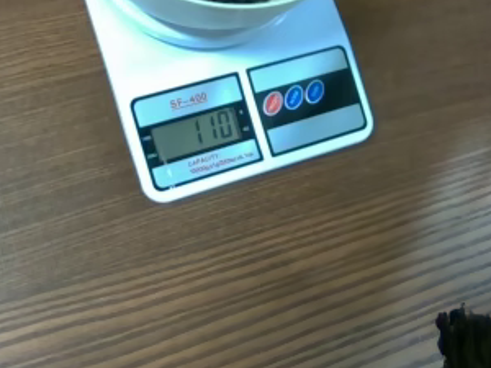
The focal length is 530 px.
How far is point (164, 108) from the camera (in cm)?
30.8
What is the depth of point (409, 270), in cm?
34.0
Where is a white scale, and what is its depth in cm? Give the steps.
Position in the image: (238, 110)
Edges: (108, 74), (336, 7)
Size in pixels = √((336 − 108)² + (74 − 7)²) = 238 px
Actual size ≈ 15.1 cm
Distance from the camera = focal length × actual size / size in pixels = 530 × 15.1 / 238 = 33.6 cm
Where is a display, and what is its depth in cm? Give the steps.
Position in the image: (205, 131)
Edges: (155, 147), (236, 121)
Size in pixels = √((236 − 155)² + (147 − 121)²) = 85 px
Actual size ≈ 5.1 cm
Distance from the camera = focal length × actual size / size in pixels = 530 × 5.1 / 85 = 31.8 cm
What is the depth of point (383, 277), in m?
0.336
